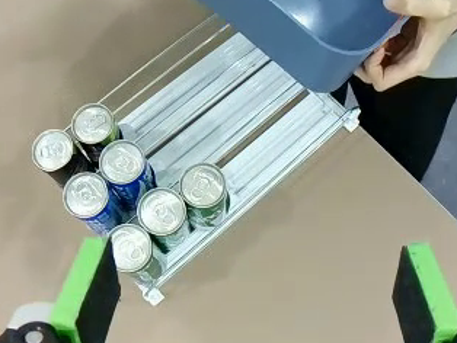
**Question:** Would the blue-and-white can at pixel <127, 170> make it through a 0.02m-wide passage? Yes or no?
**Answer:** no

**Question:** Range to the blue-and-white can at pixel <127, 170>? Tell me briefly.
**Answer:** Approximately 0.559m.

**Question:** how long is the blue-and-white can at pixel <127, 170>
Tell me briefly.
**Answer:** It measures roughly 0.067m.

